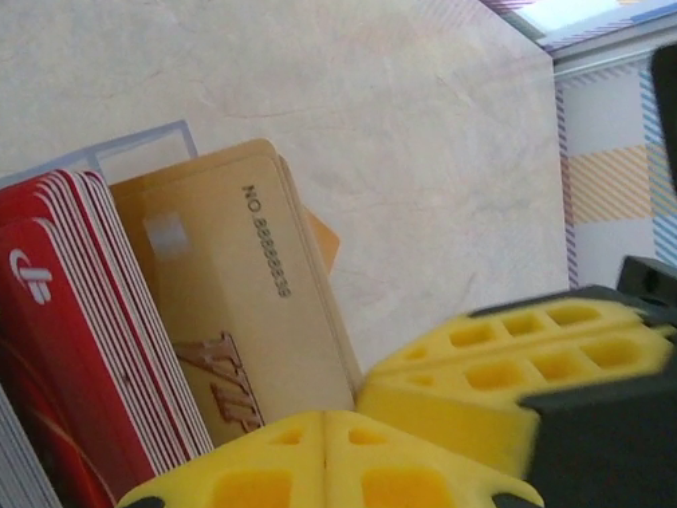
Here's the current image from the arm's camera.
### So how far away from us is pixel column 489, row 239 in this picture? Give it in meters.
It's 0.456 m away.

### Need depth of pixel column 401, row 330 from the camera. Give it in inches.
Approximately 13.6 in.

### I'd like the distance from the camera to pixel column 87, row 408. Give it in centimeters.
About 10.2 cm from the camera.

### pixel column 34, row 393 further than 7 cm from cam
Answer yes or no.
yes

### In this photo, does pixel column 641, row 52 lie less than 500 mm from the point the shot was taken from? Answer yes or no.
no

